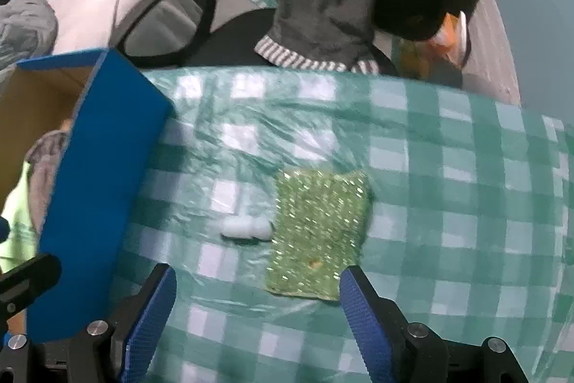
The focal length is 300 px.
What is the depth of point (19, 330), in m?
0.223
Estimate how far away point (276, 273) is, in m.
0.233
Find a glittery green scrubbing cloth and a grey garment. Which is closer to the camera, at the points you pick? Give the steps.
Glittery green scrubbing cloth: pixel (320, 221), depth ≈ 23.0 cm
Grey garment: pixel (30, 21), depth ≈ 76.5 cm
Compare the depths: 23.0 < 76.5
Closer to the camera: glittery green scrubbing cloth
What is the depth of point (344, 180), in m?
0.233
